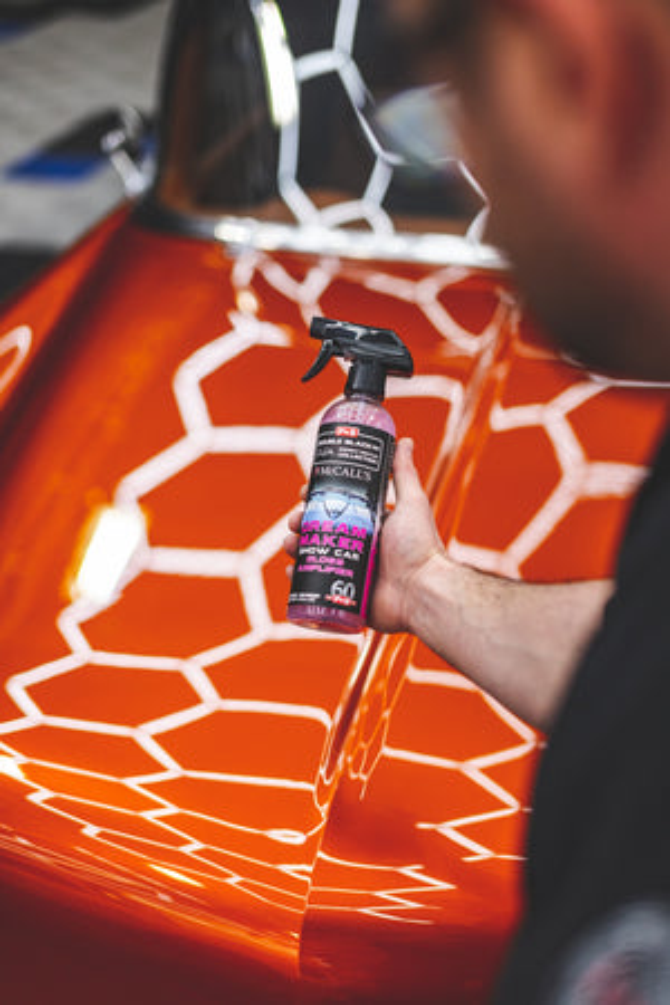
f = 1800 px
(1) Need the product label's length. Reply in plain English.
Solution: It's 0.14 m long.
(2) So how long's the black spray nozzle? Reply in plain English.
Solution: 0.09 m end to end.
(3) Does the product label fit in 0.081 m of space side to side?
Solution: Yes.
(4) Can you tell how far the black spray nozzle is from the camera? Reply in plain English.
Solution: Roughly 1.48 m from the viewpoint.
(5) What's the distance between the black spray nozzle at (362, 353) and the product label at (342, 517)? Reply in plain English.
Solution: Roughly 0.16 m.
